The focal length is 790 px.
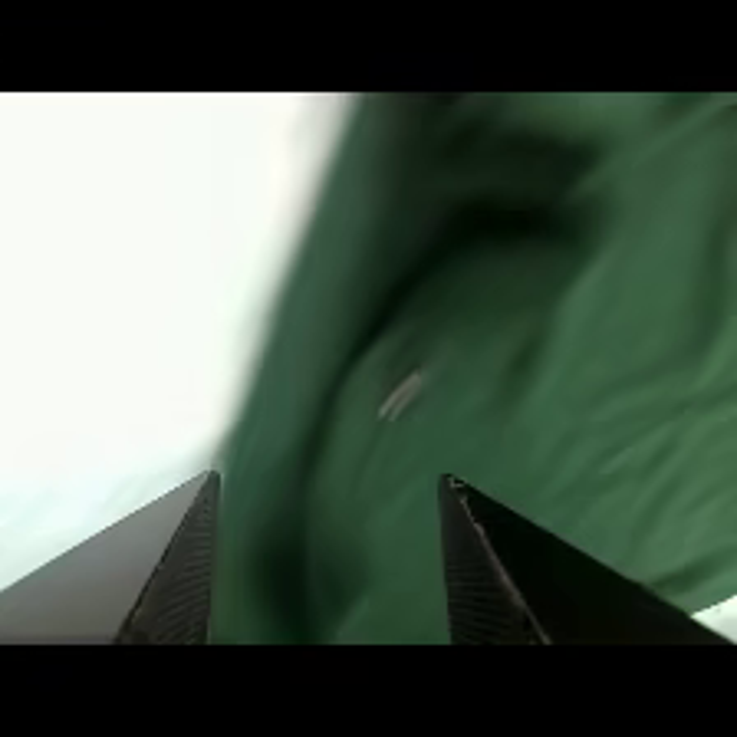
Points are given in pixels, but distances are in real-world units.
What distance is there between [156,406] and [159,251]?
5.1cm

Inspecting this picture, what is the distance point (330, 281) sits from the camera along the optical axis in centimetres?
26.7

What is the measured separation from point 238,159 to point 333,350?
0.076m

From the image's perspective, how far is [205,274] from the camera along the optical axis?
0.804 ft

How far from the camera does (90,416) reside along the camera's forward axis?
24.5 cm

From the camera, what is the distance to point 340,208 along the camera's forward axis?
25.8 centimetres

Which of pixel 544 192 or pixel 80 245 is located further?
pixel 544 192

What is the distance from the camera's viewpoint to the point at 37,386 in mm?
233

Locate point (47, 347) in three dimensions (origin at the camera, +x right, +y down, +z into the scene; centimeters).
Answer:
(-8.6, -1.0, 23.0)

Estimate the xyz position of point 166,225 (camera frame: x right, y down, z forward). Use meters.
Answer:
(-0.052, -0.046, 0.233)

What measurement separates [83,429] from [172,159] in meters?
0.087

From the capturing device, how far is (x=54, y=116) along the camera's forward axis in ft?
0.682

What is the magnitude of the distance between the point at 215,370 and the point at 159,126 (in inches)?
3.10

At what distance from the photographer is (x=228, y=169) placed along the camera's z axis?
236 millimetres

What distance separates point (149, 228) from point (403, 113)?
3.52 inches

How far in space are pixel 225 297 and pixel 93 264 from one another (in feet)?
0.139

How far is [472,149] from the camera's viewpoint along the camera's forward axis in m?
0.271

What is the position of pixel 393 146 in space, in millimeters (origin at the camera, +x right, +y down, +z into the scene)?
(16, -77, 257)

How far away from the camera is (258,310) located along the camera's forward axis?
0.850 ft
